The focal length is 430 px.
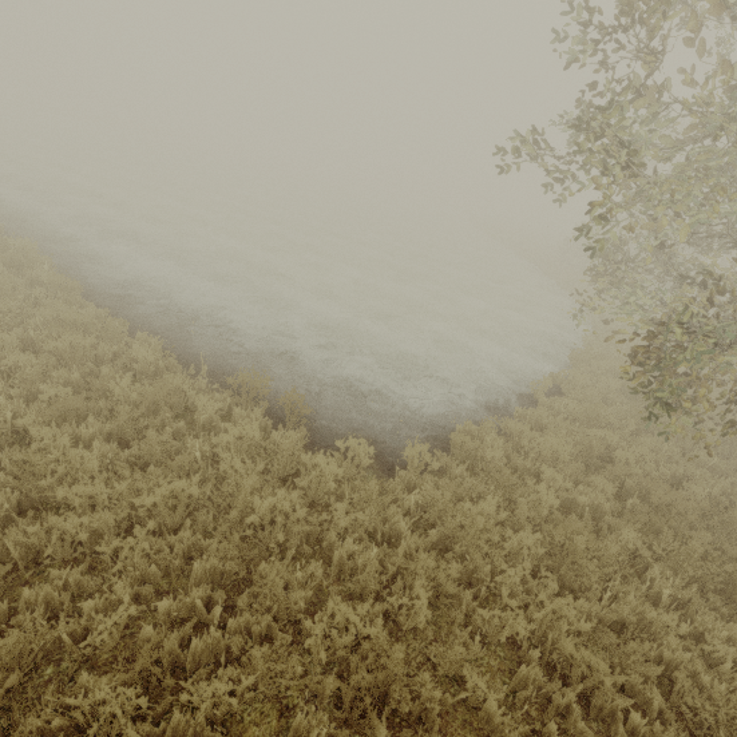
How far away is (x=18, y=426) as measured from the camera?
5.42 meters

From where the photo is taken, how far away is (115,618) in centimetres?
356

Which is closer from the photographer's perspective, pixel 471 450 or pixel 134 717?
pixel 134 717

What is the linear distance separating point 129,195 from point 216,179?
16.8m

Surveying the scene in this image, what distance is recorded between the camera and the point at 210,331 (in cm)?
977

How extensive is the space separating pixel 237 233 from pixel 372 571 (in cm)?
1893

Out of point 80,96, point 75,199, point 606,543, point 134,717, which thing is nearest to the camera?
point 134,717

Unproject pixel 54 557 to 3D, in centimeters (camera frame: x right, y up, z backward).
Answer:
(-294, -177, -417)

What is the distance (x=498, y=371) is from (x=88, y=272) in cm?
1092

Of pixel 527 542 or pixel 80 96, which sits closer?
pixel 527 542

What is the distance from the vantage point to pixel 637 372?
6.15m

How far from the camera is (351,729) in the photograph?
345 centimetres

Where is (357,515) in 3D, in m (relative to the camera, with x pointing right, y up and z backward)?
(-0.11, -1.73, -5.03)

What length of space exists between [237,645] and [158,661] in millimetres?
668

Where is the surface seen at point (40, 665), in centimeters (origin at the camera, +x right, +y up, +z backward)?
(-260, -236, -352)

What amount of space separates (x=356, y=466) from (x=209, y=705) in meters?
3.59

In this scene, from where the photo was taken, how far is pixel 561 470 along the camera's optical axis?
7.19 meters

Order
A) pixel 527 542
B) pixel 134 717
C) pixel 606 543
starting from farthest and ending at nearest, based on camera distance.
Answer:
pixel 606 543 → pixel 527 542 → pixel 134 717
